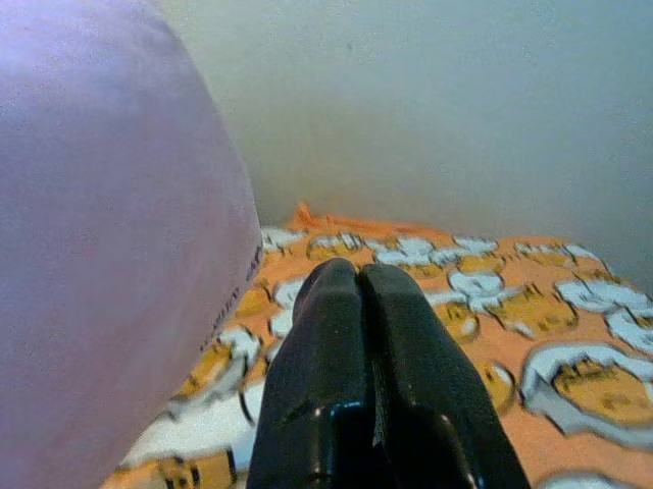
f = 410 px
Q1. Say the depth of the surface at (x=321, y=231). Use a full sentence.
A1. Looking through the camera, the surface at (x=321, y=231) is about 108.7 centimeters away.

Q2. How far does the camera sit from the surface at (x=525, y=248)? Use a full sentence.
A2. From the lens, the surface at (x=525, y=248) is about 91.2 centimeters away.

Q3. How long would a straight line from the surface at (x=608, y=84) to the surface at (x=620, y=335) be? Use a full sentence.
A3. The estimated distance from the surface at (x=620, y=335) to the surface at (x=608, y=84) is 58.9 centimeters.

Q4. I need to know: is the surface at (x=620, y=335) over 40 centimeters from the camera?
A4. yes

